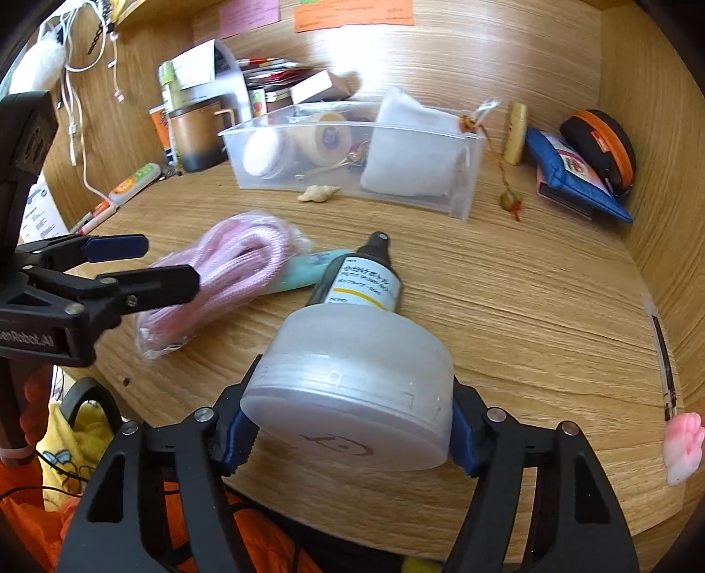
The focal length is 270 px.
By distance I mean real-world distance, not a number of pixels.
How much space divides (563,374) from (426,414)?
11.2 cm

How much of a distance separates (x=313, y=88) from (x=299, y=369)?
0.429 meters

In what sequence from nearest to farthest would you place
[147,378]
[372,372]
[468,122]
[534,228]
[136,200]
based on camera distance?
[372,372], [147,378], [468,122], [534,228], [136,200]

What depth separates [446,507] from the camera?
8.0 cm

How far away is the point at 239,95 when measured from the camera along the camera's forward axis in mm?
321

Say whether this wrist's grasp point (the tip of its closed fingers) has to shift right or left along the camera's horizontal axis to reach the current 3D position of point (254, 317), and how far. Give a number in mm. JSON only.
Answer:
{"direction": "left", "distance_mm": 57}

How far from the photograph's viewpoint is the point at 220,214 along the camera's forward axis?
247 mm

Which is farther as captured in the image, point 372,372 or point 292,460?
point 292,460

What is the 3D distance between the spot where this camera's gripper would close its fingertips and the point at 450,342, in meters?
0.055

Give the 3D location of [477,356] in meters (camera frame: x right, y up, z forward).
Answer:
(0.068, -0.033, 0.129)

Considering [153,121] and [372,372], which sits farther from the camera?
[153,121]

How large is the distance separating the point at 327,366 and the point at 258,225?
0.370ft

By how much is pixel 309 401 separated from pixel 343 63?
1.658ft

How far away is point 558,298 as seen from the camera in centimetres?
15.2

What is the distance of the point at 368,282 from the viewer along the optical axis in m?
0.113

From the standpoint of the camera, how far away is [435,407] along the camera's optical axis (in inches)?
2.80

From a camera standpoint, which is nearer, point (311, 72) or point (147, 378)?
point (147, 378)

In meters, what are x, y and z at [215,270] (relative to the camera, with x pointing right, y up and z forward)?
(-0.073, 0.012, 0.137)

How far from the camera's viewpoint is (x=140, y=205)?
306 millimetres

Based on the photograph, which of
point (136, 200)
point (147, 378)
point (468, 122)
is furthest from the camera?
point (136, 200)

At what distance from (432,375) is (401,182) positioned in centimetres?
18.6

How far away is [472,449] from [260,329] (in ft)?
0.406

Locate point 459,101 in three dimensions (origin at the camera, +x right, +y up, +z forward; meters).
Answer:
(0.178, 0.308, 0.331)

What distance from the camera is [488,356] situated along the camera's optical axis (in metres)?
0.128

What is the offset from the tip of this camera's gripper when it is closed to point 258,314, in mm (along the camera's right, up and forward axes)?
(-55, 24, 27)

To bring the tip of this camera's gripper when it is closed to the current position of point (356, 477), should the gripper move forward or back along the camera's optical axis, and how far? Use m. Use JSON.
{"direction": "back", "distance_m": 0.036}

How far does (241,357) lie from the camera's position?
13.5 centimetres
